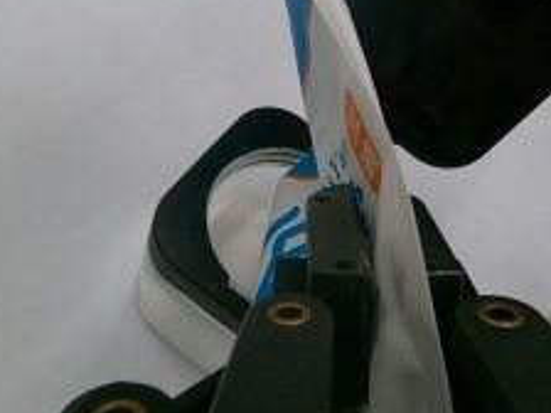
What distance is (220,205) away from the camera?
205 mm

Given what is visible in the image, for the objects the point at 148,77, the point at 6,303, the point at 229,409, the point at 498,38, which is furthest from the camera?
the point at 148,77

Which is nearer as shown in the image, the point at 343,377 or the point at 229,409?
the point at 229,409

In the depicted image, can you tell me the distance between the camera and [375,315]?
0.295 feet

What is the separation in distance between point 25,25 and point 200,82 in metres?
0.09

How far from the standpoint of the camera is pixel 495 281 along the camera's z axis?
0.29 m

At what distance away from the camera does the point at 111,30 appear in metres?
0.28

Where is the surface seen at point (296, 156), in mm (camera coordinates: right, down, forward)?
(8, -18, 189)

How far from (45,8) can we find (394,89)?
0.630 ft

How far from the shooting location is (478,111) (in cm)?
17.0

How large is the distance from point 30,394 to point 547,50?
0.21 m

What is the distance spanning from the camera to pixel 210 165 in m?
0.17

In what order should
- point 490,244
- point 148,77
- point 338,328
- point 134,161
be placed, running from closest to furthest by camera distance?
point 338,328 → point 134,161 → point 148,77 → point 490,244

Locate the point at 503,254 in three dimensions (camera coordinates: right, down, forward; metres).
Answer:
(0.132, 0.028, 0.302)

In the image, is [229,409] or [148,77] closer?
[229,409]

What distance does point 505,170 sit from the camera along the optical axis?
0.33m

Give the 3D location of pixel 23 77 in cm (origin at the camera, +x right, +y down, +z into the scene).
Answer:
(-11.7, -6.0, 25.7)

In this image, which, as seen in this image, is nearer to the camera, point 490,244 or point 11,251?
point 11,251

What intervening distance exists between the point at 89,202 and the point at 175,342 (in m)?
0.07

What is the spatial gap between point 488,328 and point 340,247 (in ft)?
0.10

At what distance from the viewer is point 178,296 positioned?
0.17m

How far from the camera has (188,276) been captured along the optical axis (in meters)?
0.16

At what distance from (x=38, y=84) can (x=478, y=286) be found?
0.807 ft
